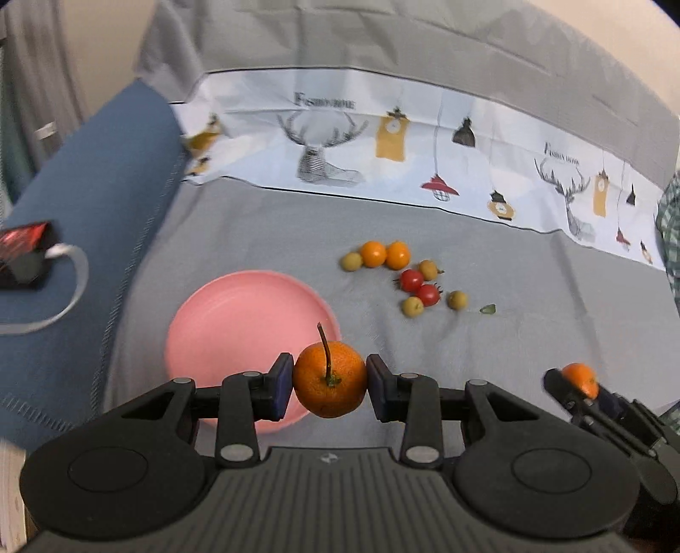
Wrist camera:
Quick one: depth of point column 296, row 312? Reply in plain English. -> The range from the camera to point column 296, row 312 is 38.4 centimetres.
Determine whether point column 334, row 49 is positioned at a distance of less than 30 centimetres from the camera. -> No.
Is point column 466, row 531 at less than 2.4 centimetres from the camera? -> No.
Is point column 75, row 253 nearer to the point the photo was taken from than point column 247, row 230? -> Yes.
